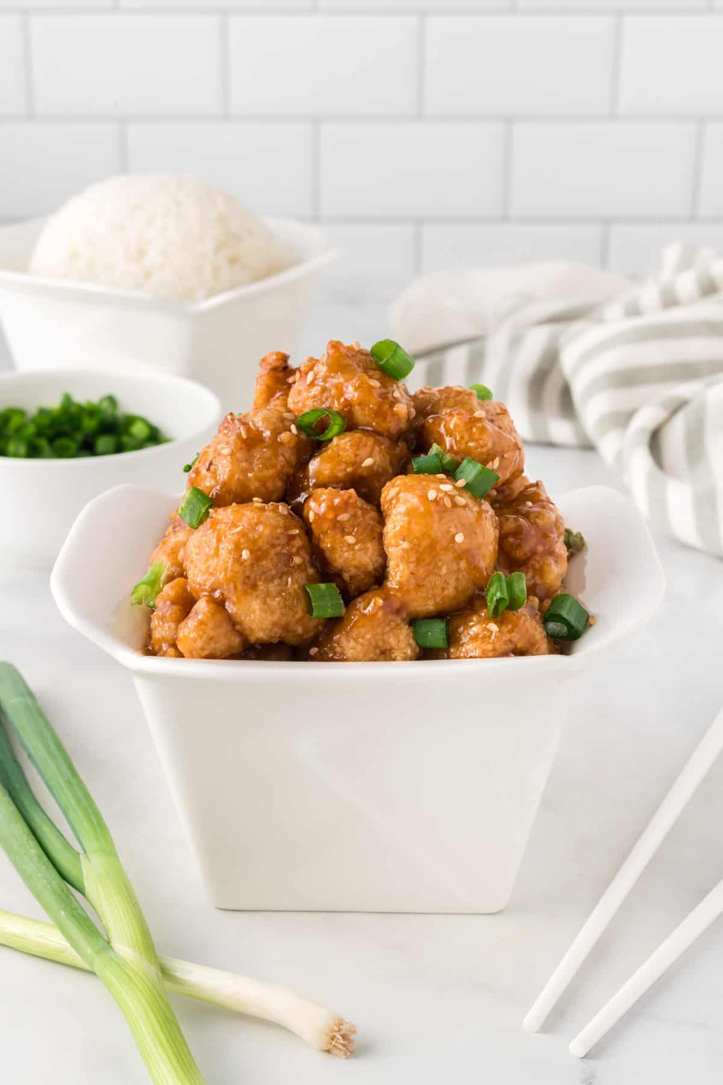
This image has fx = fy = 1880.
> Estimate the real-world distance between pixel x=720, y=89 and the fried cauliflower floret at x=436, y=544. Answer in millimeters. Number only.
762
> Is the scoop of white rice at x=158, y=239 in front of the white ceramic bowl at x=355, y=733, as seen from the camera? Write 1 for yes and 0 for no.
0
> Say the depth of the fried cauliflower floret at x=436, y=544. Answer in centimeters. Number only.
45.8
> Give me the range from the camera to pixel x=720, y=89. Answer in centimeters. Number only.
114.0
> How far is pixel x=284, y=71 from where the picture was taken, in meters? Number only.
1.138
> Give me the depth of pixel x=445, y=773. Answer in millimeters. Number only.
471
